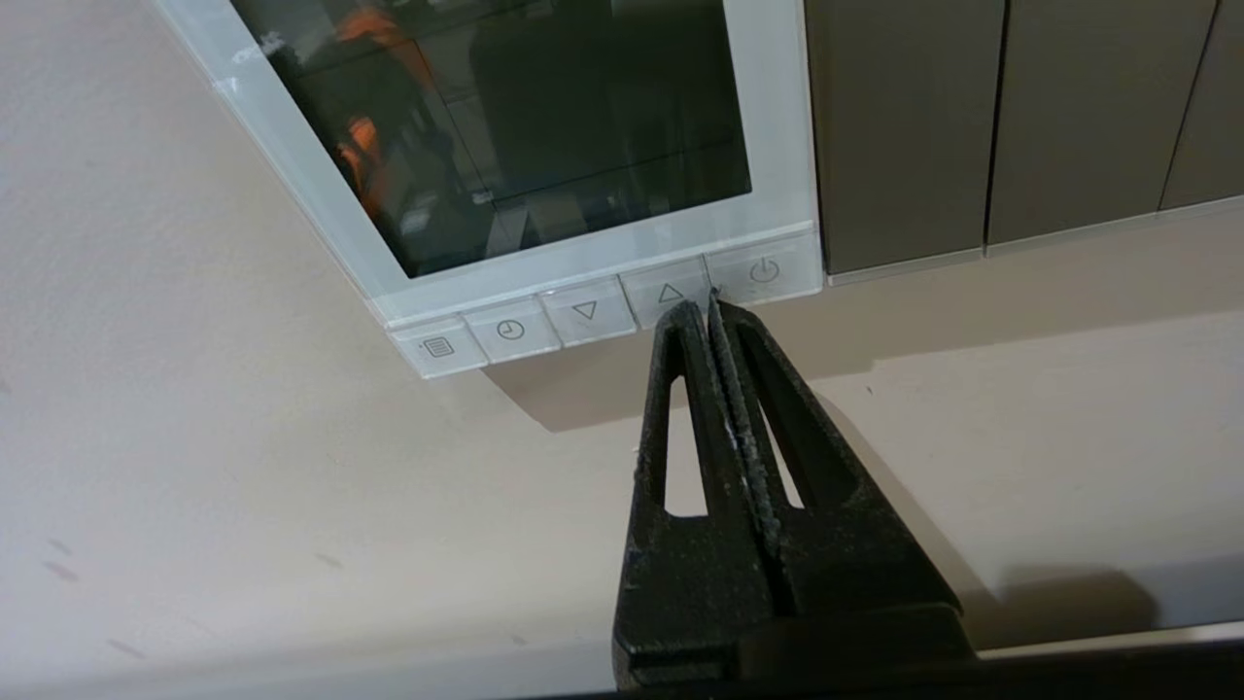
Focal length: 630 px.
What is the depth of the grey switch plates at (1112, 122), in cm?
10.0
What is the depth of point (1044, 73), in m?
0.092
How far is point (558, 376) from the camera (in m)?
0.156
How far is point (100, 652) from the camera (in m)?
0.265
